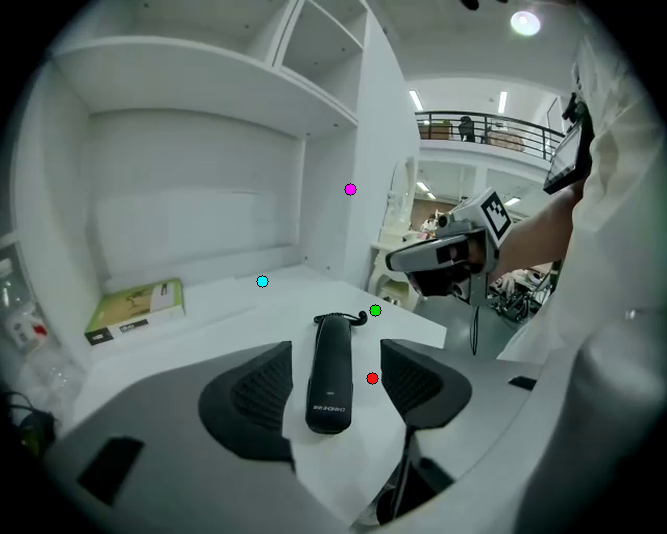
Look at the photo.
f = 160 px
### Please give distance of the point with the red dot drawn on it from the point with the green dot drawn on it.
Roughly 0.204 meters.

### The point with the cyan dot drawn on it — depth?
Looks like 0.474 meters.

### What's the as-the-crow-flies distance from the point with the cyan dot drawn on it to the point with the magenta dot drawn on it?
About 0.395 meters apart.

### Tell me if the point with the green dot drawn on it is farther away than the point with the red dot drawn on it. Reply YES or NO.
YES

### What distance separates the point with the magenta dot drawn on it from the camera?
The depth is 0.444 meters.

